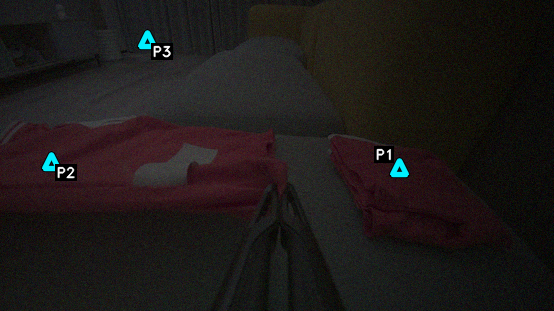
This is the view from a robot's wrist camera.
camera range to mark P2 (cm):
22.8
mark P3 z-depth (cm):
311.5
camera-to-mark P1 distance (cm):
23.5
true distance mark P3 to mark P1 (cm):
407.1
